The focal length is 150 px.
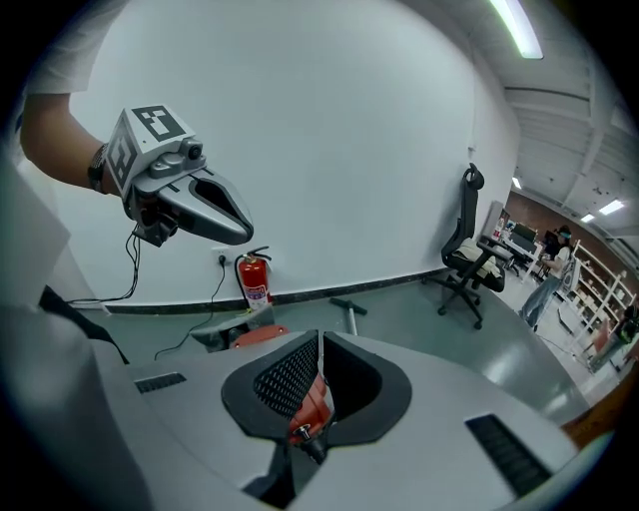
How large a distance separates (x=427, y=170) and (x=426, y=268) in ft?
3.149

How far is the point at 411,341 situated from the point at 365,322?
0.325m

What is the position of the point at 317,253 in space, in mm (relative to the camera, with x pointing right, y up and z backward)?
(-23, 21, -857)

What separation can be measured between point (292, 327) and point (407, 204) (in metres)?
1.056

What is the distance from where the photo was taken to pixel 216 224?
13.1cm

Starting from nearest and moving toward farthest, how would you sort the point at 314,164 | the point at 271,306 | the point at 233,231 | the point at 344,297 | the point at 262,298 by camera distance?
the point at 233,231, the point at 271,306, the point at 314,164, the point at 262,298, the point at 344,297

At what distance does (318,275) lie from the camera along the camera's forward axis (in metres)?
0.949

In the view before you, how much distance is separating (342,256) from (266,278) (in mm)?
472

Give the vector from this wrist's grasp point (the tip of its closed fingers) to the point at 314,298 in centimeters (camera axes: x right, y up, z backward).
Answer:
(-4.3, -24.4, -93.1)

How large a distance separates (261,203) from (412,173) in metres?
0.874

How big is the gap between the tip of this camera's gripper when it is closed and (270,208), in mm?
655

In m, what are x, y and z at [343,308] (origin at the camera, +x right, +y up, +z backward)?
(0.158, -0.362, -1.006)

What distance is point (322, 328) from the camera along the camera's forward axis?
0.859 meters

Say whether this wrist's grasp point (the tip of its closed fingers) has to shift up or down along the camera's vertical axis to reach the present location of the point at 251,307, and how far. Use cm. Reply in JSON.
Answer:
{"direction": "down", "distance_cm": 22.8}

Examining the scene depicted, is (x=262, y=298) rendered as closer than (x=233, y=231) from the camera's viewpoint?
No

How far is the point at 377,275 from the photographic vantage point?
1.134m

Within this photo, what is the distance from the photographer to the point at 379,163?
682 mm

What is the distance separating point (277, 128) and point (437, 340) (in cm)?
149.0

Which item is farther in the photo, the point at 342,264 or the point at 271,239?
the point at 342,264

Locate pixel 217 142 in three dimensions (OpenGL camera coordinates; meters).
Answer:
(-0.415, 0.459, -0.444)

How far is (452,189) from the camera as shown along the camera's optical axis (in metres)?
0.913

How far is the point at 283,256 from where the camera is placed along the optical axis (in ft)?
2.640

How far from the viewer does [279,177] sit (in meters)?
0.598

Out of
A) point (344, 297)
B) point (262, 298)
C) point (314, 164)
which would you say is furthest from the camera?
point (344, 297)

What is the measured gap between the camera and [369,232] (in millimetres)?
891

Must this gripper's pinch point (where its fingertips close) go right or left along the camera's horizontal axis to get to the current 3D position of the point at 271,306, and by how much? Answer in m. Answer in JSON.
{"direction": "left", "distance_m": 0.161}

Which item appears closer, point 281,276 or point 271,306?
point 271,306
